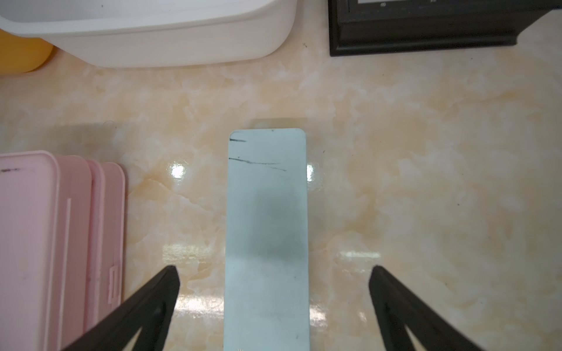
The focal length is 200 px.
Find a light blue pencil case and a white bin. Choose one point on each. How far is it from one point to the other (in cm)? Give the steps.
Light blue pencil case: at (267, 213), depth ~ 15.6 cm
White bin: at (152, 45), depth ~ 15.7 cm
Gap across the image ~ 15.5 cm
Depth gap = 15.7 - 15.6 = 0.1 cm
Straight-line distance = sqrt(gap across the image**2 + depth gap**2) = sqrt(15.5**2 + 0.1**2) = 15.5 cm
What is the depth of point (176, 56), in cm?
17.5
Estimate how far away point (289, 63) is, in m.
0.194
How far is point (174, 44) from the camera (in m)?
0.156
